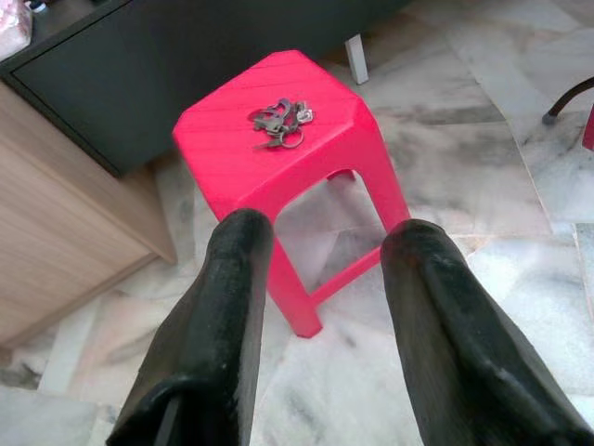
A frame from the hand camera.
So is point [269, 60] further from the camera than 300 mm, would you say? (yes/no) Yes.
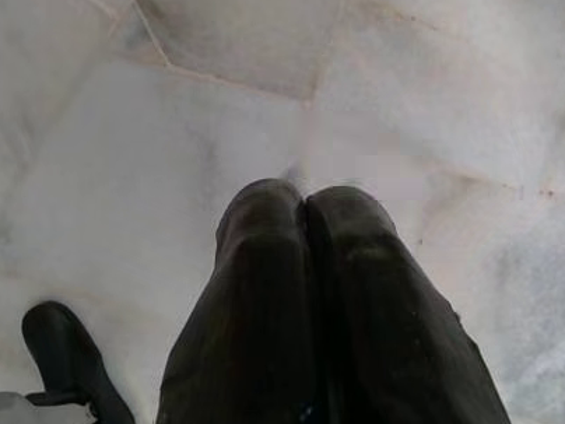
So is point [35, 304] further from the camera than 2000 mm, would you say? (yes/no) No.
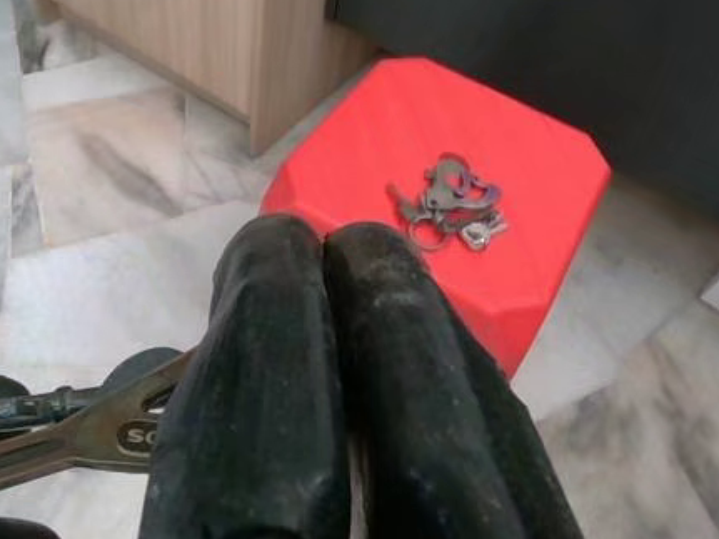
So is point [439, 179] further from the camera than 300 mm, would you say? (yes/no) Yes.
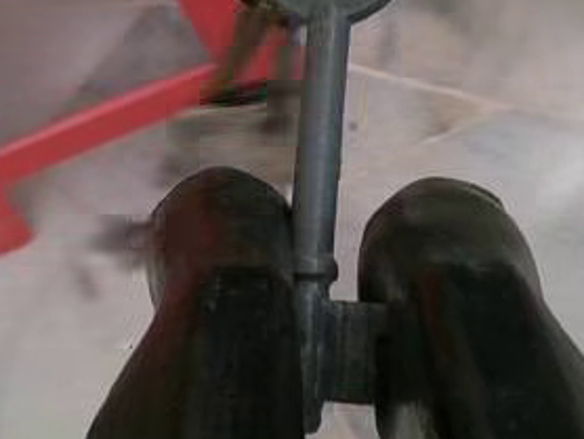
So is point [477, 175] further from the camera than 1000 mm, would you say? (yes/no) No.
